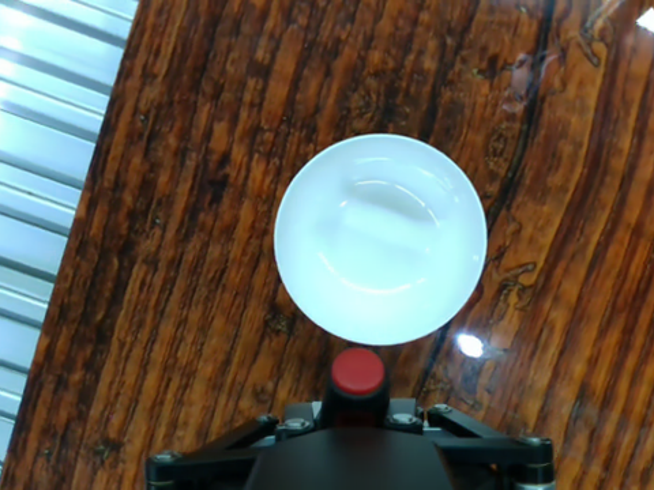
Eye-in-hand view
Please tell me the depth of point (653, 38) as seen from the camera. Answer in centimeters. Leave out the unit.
51.7

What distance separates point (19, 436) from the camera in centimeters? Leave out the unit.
52.1

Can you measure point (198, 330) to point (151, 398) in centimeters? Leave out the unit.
6.8

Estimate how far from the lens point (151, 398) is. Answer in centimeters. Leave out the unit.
52.1

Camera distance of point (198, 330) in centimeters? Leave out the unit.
52.0

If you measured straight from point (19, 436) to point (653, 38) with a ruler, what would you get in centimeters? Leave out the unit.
62.8

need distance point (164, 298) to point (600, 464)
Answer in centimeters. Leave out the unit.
40.1

